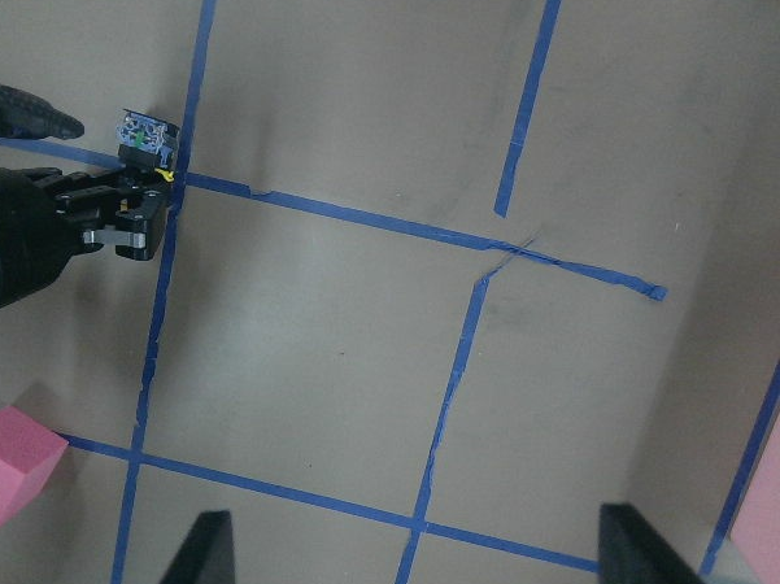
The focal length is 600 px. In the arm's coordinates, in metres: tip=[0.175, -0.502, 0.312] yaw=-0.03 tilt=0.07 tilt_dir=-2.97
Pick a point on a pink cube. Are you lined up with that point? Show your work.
Pink cube: pixel (5, 457)
Going straight down, the gripper lands at: (412, 330)
Error right in the picture ≈ -0.312 m
Error up in the picture ≈ -0.088 m
Picture right, in the arm's axes = (cos(yaw), sin(yaw)) = (cos(-0.03), sin(-0.03)) = (1.000, -0.030)
Picture up, in the arm's axes = (-sin(yaw), cos(yaw)) = (0.030, 1.000)
Move = error right × picture right + error up × picture up = -0.312 × (1.000, -0.030) + (-0.088) × (0.030, 1.000) = (-0.315, -0.079) m
Goal = tip + move = (0.175, -0.502) + (-0.315, -0.079) = (-0.140, -0.581) m
Length of the move = √((-0.315)² + (-0.079)²) = 0.325 m
Lined up (within 0.02 m)? 0.325 ≥ 0.02, so no
